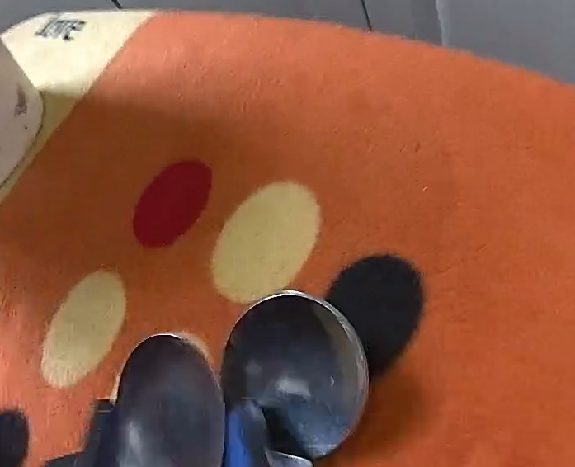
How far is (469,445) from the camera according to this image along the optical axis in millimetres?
108

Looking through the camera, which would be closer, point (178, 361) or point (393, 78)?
point (178, 361)

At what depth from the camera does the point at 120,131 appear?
0.665ft

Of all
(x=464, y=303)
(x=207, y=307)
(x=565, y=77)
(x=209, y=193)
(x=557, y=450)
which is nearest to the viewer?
(x=557, y=450)

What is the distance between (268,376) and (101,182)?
11.3 cm

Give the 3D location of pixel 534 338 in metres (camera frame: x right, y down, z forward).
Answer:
(0.064, 0.024, 0.117)

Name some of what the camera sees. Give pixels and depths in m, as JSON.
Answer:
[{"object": "oval spoon", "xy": [169, 438], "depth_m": 0.117}]

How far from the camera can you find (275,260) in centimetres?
14.9

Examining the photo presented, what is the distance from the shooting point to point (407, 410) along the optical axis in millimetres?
117

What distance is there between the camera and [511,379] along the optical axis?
0.113 meters

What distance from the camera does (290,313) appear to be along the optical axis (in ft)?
0.393

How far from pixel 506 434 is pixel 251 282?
8.2cm

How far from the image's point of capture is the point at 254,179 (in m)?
0.168

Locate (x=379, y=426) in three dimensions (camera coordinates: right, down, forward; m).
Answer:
(0.024, 0.045, 0.116)

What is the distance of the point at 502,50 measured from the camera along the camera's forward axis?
458 mm

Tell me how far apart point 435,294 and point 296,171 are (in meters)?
0.061

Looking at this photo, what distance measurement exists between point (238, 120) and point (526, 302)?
117mm

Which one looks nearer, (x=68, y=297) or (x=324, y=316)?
(x=324, y=316)
